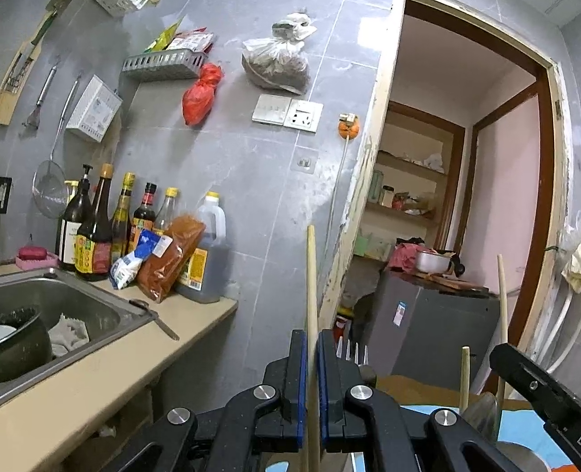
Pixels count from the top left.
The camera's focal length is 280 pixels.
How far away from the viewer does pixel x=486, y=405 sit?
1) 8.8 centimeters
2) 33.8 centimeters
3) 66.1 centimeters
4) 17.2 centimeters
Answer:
1
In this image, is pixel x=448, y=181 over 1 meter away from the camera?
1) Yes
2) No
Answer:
1
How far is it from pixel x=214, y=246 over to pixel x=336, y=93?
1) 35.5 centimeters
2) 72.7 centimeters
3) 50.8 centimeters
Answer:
3
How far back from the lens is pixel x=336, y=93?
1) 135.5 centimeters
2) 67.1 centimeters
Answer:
2
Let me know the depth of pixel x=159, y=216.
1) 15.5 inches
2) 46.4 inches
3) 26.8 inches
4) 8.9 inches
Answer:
3
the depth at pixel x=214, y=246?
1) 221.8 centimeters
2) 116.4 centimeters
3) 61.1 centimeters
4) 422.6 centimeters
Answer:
3
